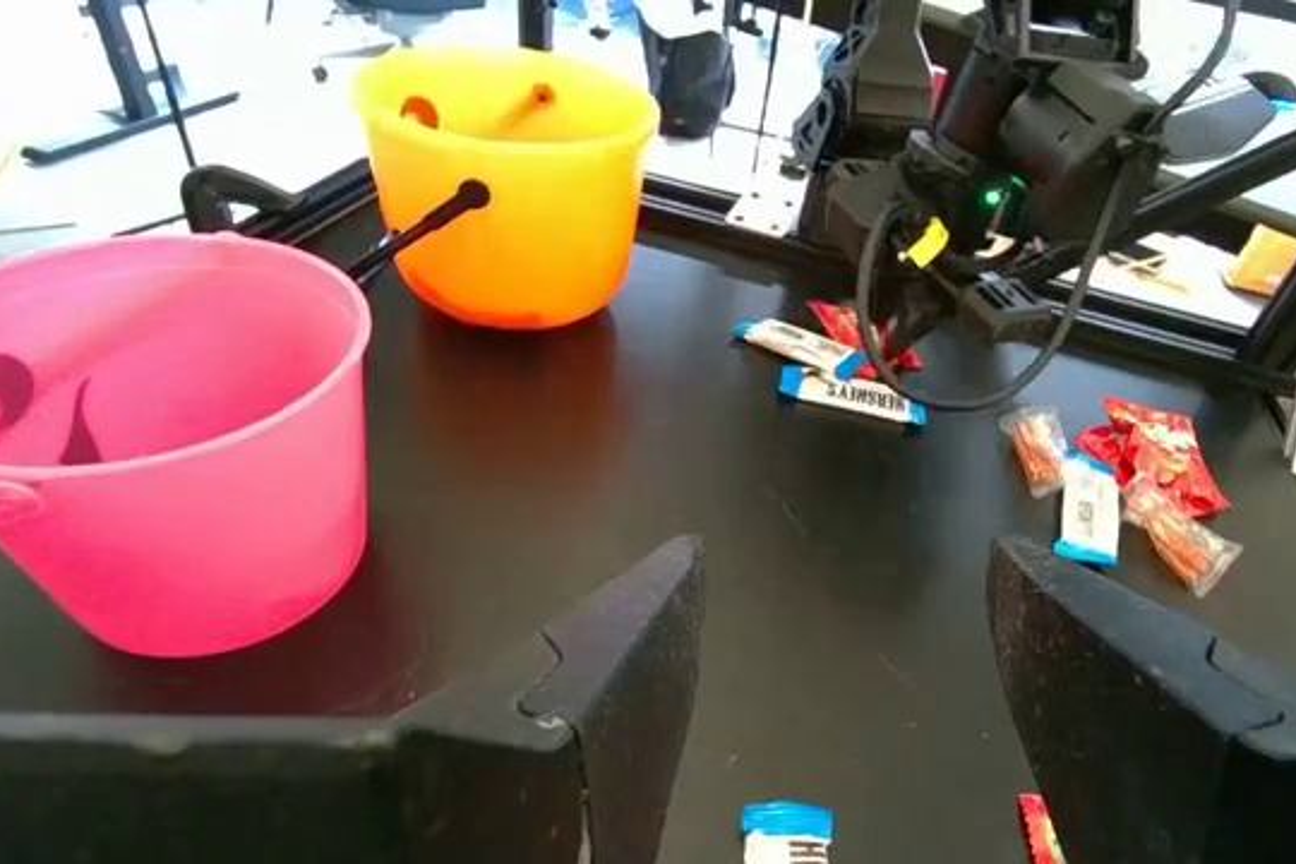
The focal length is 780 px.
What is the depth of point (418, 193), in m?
0.420
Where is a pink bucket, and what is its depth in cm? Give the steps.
Pixel: (171, 346)
Endpoints: (172, 238), (172, 656)
Size in the image = 656 - 238 = 418 px
Actual size ≈ 16.9 cm
Distance = focal length * actual size / size in the image = 780 * 16.9 / 418 = 31.5 cm
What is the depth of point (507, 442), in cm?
42.4
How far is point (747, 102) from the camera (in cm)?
321.0
